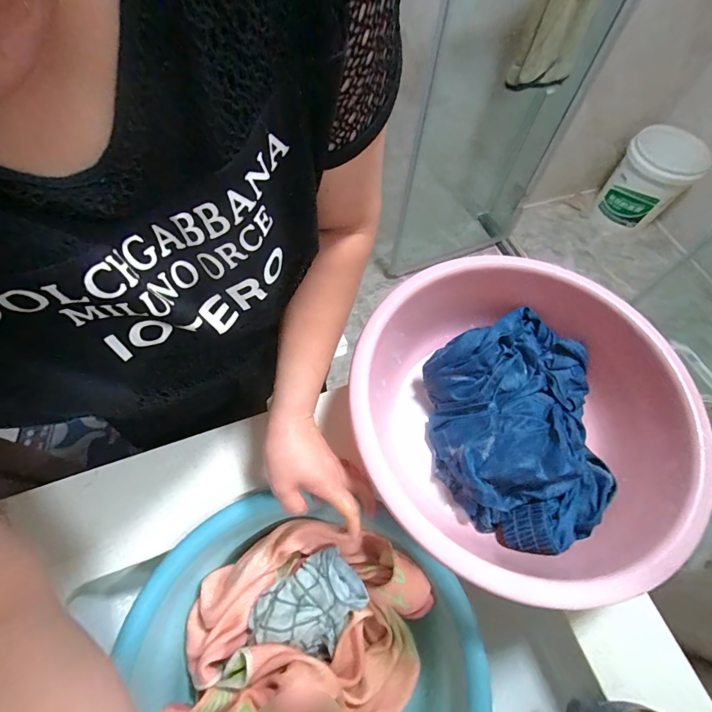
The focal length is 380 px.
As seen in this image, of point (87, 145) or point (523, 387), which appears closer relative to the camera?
point (87, 145)

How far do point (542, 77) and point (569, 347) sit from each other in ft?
3.089

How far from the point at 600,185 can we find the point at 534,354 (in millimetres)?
1608

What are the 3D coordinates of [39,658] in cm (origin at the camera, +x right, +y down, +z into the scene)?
(-17.3, 16.5, 20.9)

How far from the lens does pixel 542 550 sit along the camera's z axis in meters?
0.409

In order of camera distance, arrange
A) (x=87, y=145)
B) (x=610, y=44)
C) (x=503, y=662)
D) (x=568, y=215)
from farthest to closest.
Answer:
(x=568, y=215)
(x=610, y=44)
(x=503, y=662)
(x=87, y=145)

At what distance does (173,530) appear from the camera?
0.450 metres

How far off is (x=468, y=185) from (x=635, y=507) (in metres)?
1.300

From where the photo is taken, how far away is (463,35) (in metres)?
0.908

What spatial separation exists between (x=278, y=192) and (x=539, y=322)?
1.298ft

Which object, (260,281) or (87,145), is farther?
(260,281)

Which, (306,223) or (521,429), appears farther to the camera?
(521,429)

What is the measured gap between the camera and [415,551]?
438 mm

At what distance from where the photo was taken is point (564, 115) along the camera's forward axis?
122.7cm

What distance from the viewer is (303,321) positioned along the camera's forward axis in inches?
14.40

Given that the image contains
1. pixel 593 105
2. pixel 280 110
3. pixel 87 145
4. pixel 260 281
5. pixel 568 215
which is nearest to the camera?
pixel 87 145

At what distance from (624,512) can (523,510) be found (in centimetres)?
10.3

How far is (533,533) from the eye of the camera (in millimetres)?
416

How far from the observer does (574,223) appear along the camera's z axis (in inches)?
67.37

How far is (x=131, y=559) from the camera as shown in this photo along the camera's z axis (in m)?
0.432

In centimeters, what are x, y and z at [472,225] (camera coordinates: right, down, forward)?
(50.2, -56.2, 164.3)

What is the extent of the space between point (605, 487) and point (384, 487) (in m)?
0.265

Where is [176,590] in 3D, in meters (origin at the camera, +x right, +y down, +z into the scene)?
(-0.203, 0.265, 0.431)
